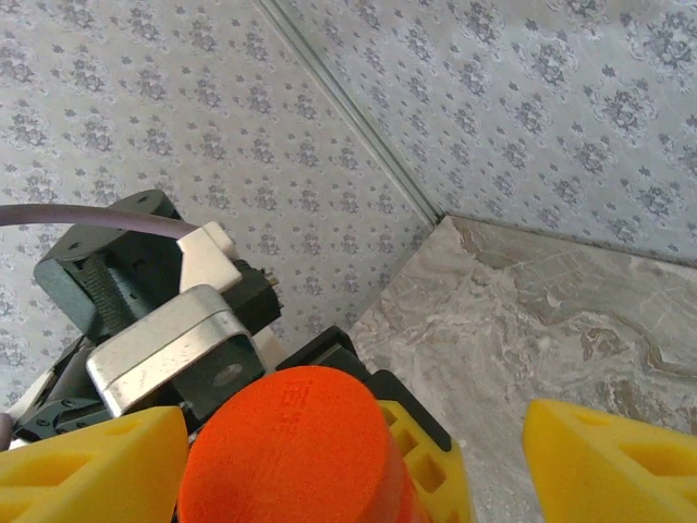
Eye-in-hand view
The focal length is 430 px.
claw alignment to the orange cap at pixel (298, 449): left 1.3 centimeters and down 0.7 centimeters
